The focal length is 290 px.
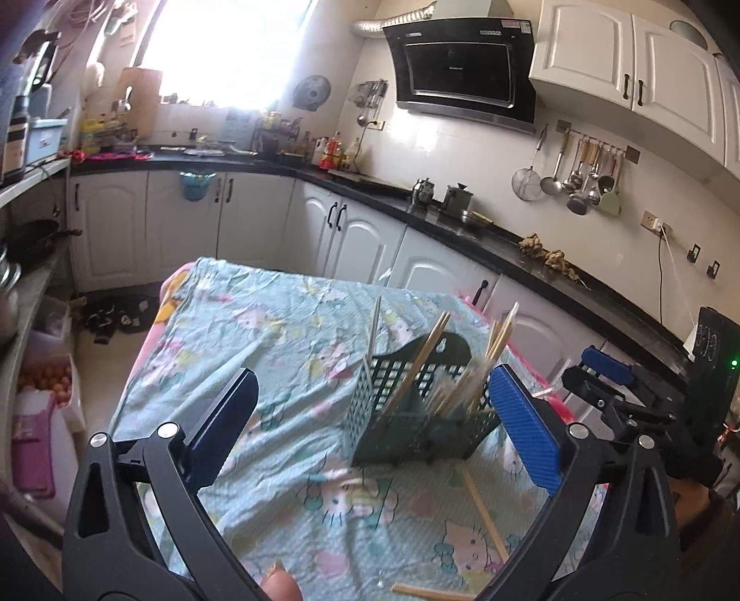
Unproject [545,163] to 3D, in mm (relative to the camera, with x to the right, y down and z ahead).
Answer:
(833, -623, 1059)

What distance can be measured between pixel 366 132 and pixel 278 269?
45.00 inches

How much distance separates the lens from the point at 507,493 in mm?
288

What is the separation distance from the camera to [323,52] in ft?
5.104

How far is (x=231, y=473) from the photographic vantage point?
0.235 metres

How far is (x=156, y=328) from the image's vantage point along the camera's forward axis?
373 millimetres

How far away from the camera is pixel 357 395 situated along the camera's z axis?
0.312 meters

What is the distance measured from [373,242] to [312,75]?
1.543m

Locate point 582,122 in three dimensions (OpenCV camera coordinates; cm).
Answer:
(99.7, -80.8, 87.0)

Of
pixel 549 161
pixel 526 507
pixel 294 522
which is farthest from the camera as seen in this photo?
pixel 549 161

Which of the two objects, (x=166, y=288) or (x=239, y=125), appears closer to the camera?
(x=166, y=288)

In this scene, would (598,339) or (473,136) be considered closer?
(598,339)

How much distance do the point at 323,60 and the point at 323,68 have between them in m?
0.068

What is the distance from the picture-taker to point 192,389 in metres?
0.306

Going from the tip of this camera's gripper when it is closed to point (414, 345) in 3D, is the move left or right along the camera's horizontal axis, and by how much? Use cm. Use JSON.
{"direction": "right", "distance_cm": 4.9}

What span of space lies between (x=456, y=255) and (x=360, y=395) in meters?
0.713

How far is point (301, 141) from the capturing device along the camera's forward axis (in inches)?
71.05

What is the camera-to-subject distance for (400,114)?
5.252 ft

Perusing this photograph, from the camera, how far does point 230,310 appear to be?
48.2 cm

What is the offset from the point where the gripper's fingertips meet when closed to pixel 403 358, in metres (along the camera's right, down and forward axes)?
(0.039, 0.037, 0.186)

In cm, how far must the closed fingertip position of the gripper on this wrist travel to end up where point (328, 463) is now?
22.7

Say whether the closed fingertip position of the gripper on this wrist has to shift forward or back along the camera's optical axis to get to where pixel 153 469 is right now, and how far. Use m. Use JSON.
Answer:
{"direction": "back", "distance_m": 0.085}

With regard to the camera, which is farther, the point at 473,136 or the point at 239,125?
the point at 239,125

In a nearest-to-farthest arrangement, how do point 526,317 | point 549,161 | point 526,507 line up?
point 526,507, point 526,317, point 549,161

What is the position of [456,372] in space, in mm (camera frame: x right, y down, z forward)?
(111, 99, 344)

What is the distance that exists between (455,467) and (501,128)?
1490 millimetres

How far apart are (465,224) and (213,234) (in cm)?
124.0
